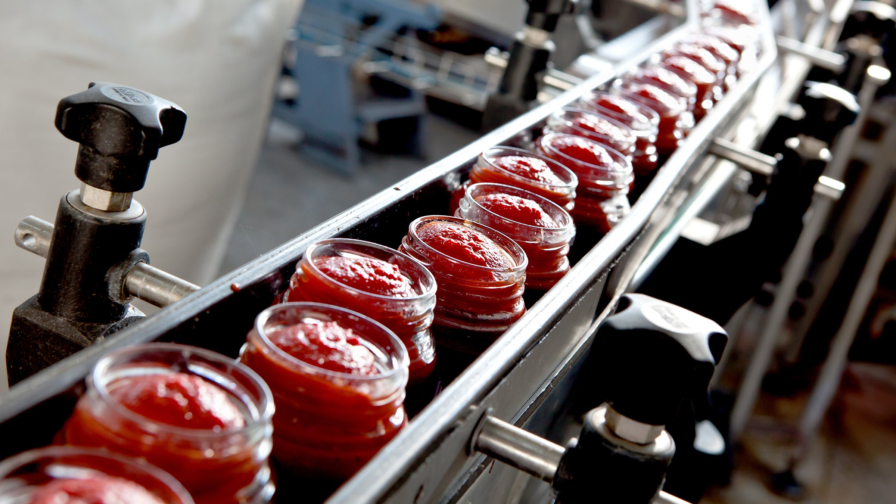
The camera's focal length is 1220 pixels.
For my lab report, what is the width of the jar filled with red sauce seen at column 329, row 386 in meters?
~0.066 m
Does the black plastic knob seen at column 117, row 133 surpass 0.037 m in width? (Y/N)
Y
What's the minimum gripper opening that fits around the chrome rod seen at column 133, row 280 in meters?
~0.013 m
